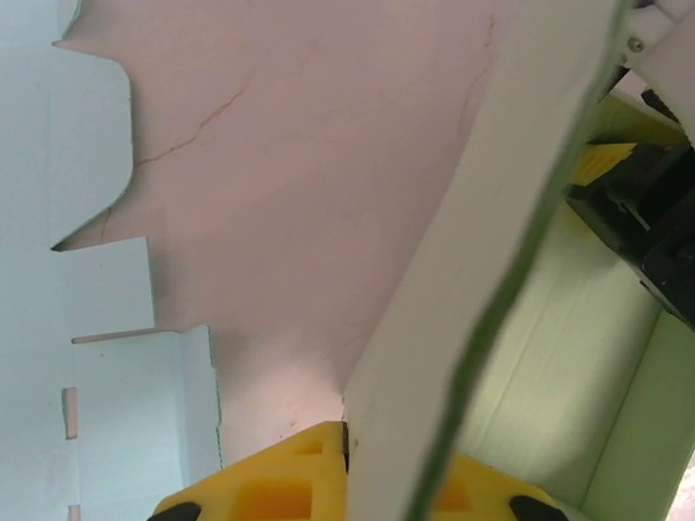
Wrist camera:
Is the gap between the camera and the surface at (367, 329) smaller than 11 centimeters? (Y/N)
N
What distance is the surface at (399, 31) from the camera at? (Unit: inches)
about 9.1 inches
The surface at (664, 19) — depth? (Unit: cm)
about 10.1 centimeters
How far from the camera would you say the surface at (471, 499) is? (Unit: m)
about 0.064 meters
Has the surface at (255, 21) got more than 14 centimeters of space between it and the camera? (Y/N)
Y
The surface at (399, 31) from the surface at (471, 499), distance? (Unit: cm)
about 21.8 centimeters
